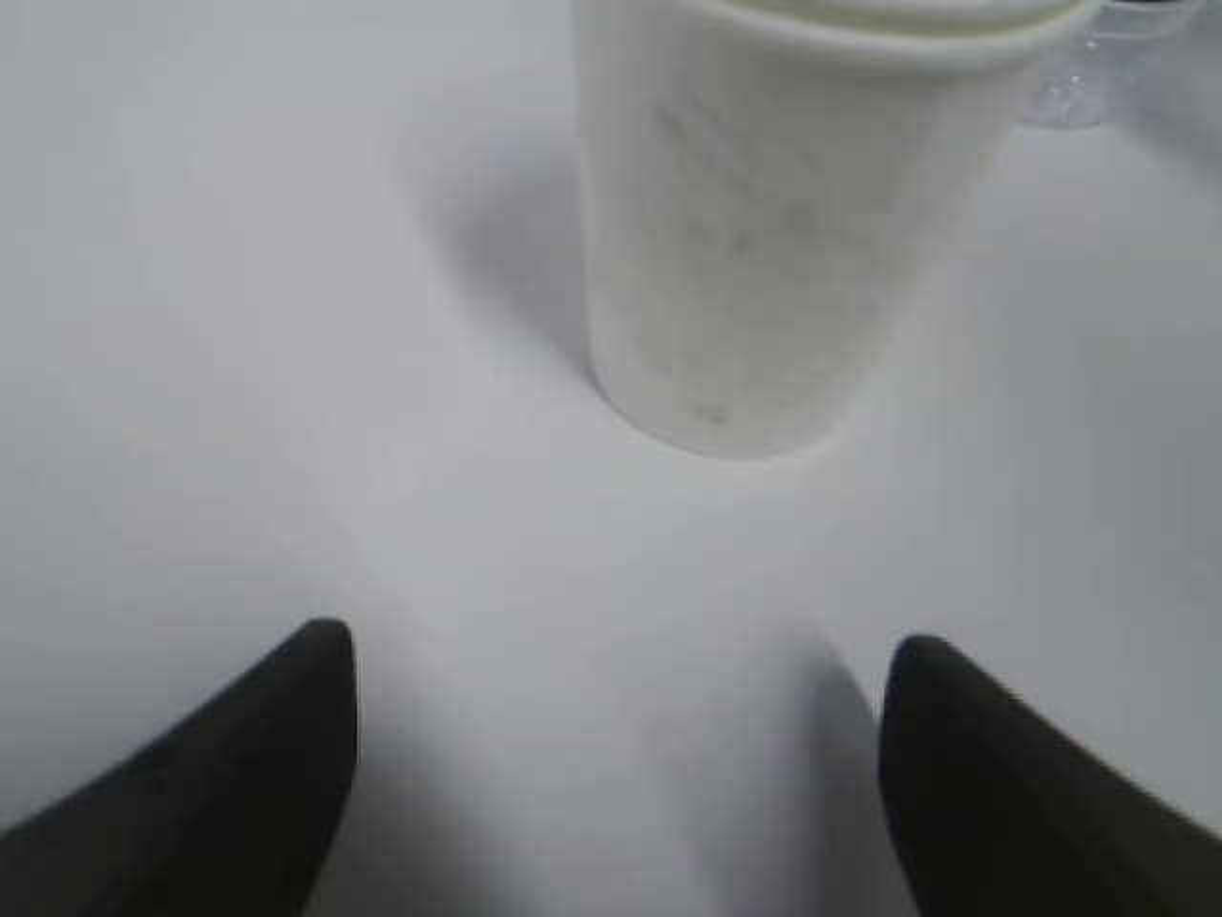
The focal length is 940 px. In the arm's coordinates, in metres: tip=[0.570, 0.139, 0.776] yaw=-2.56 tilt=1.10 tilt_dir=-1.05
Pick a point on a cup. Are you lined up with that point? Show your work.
Cup: at (785, 232)
Going straight down, the gripper lands at: (622, 696)
Error right in the picture ≈ 0.014 m
Error up in the picture ≈ 0.040 m
Picture right, in the arm's axes = (cos(yaw), sin(yaw)) = (cos(-2.56), sin(-2.56)) = (-0.836, -0.549)
Picture up, in the arm's axes = (-sin(yaw), cos(yaw)) = (0.549, -0.836)
Move = error right × picture right + error up × picture up = 0.014 × (-0.836, -0.549) + 0.040 × (0.549, -0.836) = (0.010, -0.041) m
Goal = tip + move = (0.570, 0.139) + (0.010, -0.041) = (0.580, 0.098) m
Length of the move = √(0.010² + (-0.041)²) = 0.042 m
Lined up (within 0.02 m)? 0.042 ≥ 0.02, so no
